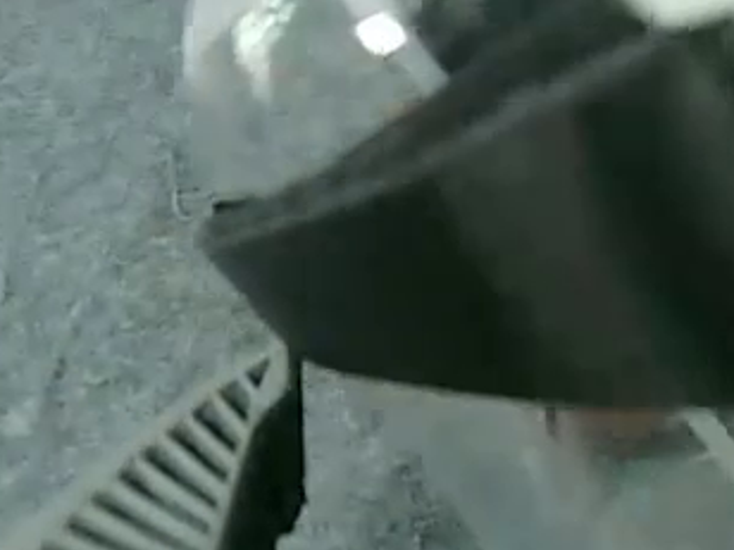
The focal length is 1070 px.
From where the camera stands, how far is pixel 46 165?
0.337 metres

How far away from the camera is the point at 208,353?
28.4 cm

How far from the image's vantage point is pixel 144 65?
35.9 centimetres

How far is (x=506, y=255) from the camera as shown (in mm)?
71

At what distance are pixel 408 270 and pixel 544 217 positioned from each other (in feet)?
0.049

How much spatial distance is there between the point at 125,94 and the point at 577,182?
0.306m

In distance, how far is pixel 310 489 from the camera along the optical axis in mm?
259

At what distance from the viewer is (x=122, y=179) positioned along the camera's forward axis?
1.077 feet

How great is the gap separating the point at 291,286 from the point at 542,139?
38 millimetres

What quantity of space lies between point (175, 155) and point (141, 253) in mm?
38

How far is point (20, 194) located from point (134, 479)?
0.248 meters

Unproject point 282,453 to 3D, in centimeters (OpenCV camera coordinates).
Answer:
(-0.9, 1.9, 11.6)

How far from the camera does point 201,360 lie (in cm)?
28.3

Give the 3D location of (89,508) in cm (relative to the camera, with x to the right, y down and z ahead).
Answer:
(-2.4, 2.0, 9.7)

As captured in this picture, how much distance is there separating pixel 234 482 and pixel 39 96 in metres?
0.283

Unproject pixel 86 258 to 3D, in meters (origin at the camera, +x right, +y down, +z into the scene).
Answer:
(-0.079, -0.005, 0.311)

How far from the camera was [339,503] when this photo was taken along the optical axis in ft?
0.840

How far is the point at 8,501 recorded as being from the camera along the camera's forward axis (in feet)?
0.876
